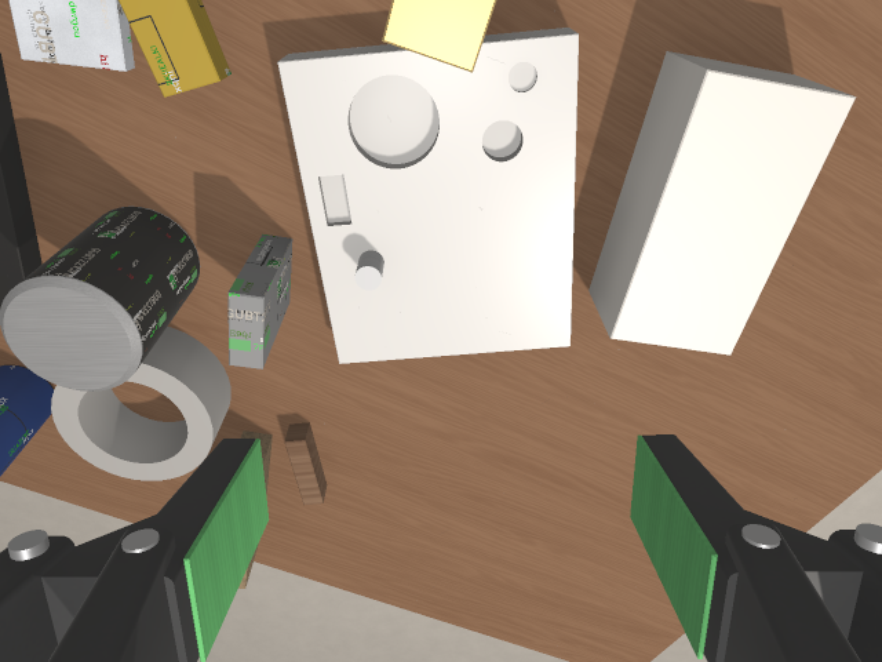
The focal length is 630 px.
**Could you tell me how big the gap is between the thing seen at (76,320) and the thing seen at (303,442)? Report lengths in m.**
0.132

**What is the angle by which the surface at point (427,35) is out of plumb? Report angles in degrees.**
90

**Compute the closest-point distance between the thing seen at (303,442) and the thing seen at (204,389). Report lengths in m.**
0.049

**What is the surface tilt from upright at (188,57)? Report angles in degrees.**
90

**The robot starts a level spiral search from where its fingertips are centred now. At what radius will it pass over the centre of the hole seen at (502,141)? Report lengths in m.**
0.038

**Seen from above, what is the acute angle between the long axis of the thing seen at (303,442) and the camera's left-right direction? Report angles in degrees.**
84

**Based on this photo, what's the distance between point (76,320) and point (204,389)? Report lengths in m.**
0.127

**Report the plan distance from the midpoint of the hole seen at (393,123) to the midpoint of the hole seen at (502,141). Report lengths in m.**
0.063

